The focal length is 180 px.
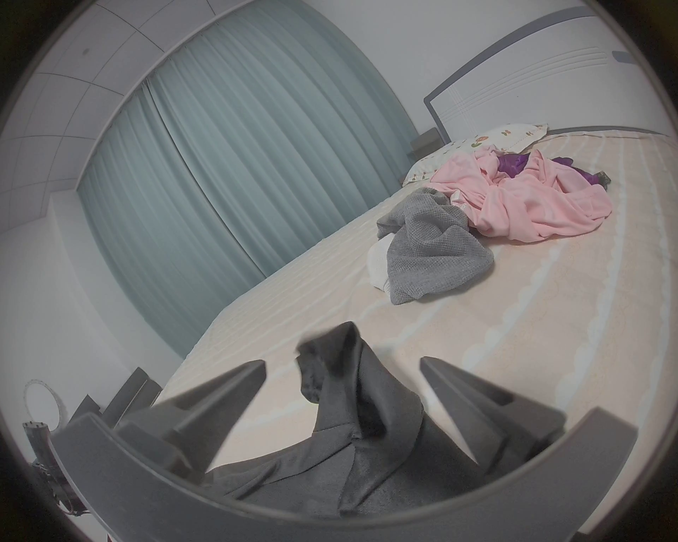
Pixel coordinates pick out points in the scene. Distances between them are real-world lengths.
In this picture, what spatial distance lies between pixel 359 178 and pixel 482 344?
1387 mm

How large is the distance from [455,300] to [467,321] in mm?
34

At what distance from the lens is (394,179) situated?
1.35 m

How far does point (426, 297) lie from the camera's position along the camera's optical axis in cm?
21.6

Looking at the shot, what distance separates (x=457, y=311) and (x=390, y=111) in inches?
65.74

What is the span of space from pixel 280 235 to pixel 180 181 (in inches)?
38.98

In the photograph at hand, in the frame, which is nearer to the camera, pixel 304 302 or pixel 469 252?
pixel 469 252

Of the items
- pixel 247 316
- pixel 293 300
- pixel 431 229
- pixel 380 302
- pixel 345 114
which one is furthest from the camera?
pixel 345 114

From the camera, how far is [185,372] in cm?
51.6

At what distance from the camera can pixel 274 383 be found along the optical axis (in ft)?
0.78

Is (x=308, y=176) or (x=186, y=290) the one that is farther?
(x=186, y=290)

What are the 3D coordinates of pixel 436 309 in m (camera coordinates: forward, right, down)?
(0.193, 0.112, 0.044)

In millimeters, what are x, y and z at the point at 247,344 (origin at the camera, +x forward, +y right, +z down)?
(416, -231, 186)

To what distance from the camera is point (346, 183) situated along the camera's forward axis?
1285 mm

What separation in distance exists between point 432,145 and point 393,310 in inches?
54.03

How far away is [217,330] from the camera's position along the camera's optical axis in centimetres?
74.1

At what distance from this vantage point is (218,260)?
4.460 feet

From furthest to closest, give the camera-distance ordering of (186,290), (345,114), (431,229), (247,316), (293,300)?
(186,290)
(345,114)
(247,316)
(293,300)
(431,229)

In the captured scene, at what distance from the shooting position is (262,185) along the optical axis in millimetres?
1220

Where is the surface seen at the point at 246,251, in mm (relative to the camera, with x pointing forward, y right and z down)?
(1368, -738, -156)

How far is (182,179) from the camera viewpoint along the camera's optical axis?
1099mm

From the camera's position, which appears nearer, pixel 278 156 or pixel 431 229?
pixel 431 229

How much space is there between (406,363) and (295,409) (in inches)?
5.46
